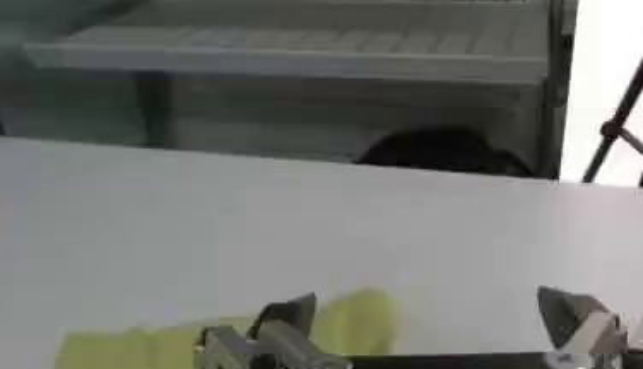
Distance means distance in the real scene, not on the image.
pixel x=219, y=277 / pixel x=541, y=103 distance	98.1 cm
pixel x=55, y=122 z distance from camera	118.7 cm
pixel x=55, y=122 / pixel x=230, y=233 distance	96.4 cm
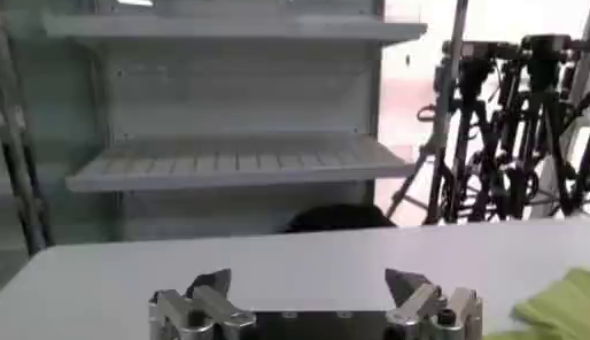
pixel x=225, y=133 / pixel x=387, y=157 distance	54.8 cm
pixel x=366, y=95 z distance from camera	135.5 cm
pixel x=245, y=223 / pixel x=463, y=279 distance	101.3 cm
